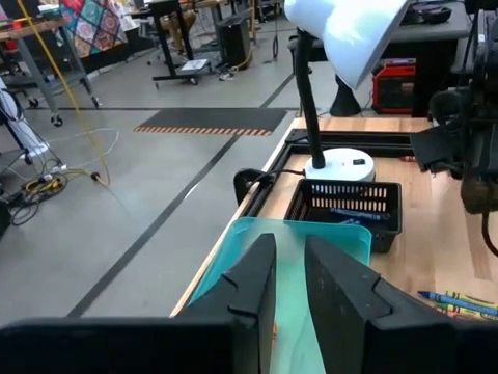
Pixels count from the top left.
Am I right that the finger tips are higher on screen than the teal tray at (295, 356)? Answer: Yes
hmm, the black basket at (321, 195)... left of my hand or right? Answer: Right
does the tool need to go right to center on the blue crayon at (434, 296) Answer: Yes
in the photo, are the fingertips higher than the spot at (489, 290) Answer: Yes
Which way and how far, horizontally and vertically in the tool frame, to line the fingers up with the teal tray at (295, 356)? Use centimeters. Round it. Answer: Right 3 centimeters, down 24 centimeters
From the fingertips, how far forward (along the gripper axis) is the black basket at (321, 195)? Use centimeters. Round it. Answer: 42 centimeters
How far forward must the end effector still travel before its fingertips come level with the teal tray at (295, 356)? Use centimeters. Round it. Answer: 19 centimeters
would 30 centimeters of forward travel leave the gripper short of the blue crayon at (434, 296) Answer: No
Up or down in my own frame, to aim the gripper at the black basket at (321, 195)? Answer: Down
